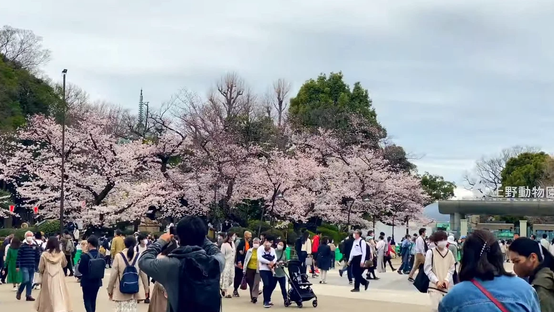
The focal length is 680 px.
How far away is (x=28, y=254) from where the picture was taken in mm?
15168

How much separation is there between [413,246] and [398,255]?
13738 mm

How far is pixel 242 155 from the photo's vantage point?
121 ft

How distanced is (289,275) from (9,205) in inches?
1183

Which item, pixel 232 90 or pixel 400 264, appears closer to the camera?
pixel 400 264

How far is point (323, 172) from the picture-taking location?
4364 cm

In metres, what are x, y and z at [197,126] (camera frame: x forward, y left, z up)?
(38.87, 4.53, 1.71)

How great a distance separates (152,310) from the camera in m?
9.54

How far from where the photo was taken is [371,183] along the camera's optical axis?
43.8 meters

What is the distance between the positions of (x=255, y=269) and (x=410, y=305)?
3.58 meters

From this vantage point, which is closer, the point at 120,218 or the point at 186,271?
the point at 186,271

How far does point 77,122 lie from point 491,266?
39.2 metres

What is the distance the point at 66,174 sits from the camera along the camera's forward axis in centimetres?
3732

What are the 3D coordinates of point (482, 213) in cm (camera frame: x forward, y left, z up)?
(4979, -1515, -421)

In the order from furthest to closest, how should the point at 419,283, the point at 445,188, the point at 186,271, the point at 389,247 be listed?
the point at 445,188
the point at 389,247
the point at 419,283
the point at 186,271

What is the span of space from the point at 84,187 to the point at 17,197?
7.05 m

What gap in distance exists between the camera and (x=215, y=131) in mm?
37334

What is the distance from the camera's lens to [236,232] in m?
32.7

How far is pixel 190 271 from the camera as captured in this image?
483 cm

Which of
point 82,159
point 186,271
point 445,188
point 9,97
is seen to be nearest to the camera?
point 186,271

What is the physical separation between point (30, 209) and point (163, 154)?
32.4 ft

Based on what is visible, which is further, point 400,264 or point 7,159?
point 7,159

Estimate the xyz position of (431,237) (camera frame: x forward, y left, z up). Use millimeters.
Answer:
(10219, -2335, -1239)
